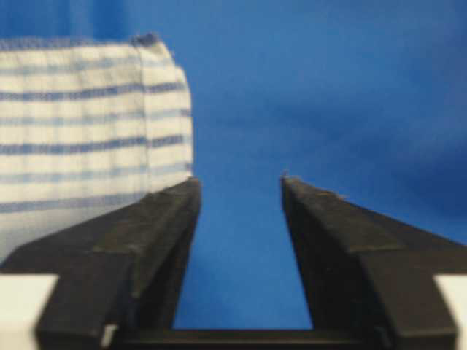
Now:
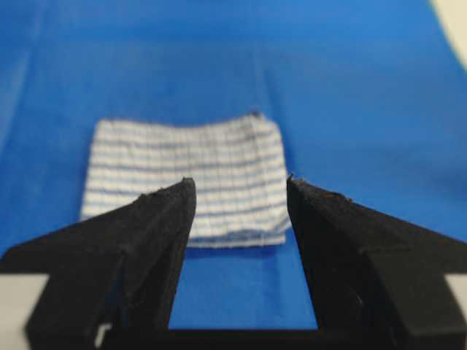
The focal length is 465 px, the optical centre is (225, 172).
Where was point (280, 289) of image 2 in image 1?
out of view
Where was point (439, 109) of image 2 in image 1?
[428, 25]
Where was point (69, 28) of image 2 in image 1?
out of view
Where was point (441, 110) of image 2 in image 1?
[432, 27]
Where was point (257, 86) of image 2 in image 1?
out of view
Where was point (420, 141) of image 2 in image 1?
[390, 97]
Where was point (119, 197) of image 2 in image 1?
out of view
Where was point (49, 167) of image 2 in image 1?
out of view
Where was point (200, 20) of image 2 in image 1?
out of view
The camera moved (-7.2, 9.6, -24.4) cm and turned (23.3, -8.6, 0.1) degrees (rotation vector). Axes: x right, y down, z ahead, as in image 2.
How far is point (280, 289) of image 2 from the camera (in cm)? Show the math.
Match in image 1: out of view, so can't triangulate
Estimated depth ≈ 37.8 cm
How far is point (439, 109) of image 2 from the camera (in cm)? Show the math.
Match in image 1: (428, 25)
Lens distortion: small
Corrected for the turn = (428, 25) rotated by (-23.3, 8.6, -0.1) degrees = (506, 215)
Shift in y = 215 - 109 = 106 px
Pixels from centre = 215 - 172 = 43 px
Depth = (focal length · move down - pixels from centre · move ahead) / shift = (465 · 9.6 - 43 · (-24.4)) / 106 = (4464 - (-1049.2)) / 106 = 5513.2 / 106 = 52.0 cm
